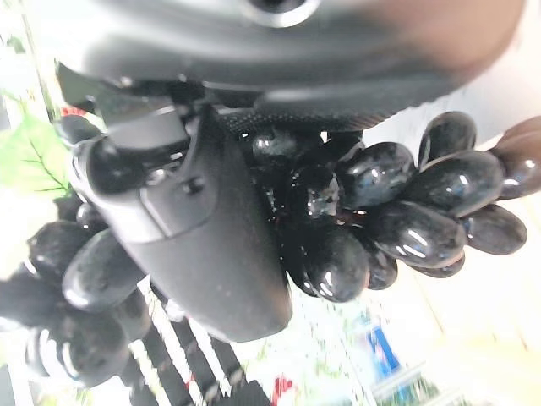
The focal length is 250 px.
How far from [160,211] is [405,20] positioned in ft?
0.162

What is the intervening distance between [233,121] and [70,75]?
0.034 metres

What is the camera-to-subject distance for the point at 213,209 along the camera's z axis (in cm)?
5.3

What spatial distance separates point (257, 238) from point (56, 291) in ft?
0.205

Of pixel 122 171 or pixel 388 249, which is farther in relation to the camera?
pixel 388 249

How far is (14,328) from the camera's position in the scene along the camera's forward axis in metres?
0.070

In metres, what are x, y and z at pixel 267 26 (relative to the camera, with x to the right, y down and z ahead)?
(0.000, -0.027, 0.037)

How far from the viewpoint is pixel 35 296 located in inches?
2.88

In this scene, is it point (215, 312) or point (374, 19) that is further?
point (215, 312)

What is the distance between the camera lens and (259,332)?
0.076 meters

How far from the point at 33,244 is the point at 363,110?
0.337 feet

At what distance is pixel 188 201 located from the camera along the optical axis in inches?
1.96

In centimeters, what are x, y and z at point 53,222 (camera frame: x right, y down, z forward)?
(-6.8, 0.4, 8.0)

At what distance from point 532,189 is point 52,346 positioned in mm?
152

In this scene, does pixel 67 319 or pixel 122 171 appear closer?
pixel 122 171

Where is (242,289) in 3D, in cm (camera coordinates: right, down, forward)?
(-0.7, 2.0, 6.5)

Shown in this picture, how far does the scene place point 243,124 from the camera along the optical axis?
0.068 m

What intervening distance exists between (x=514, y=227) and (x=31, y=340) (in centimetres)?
15.3

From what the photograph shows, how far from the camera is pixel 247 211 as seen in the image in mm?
64

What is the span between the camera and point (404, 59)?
0.041 m

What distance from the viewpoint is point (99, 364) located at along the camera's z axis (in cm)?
7.5
